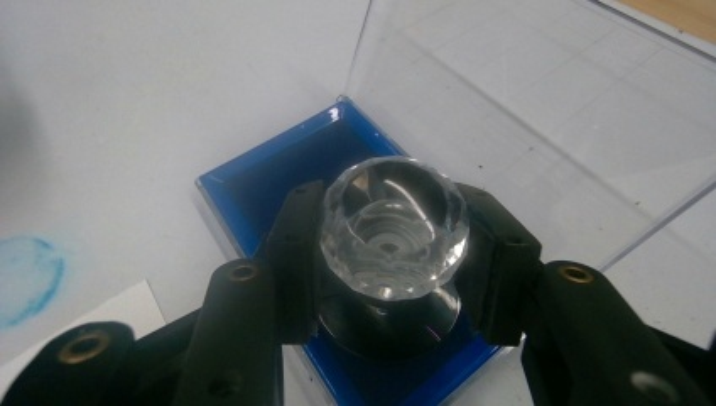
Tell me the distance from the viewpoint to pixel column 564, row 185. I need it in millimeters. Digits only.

179

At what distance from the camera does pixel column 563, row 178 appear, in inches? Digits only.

7.1

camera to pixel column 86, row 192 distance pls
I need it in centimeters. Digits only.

18.6

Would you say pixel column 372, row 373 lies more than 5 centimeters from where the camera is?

Yes

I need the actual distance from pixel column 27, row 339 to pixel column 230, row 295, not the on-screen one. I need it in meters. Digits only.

0.144

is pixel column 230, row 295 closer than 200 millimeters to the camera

Yes

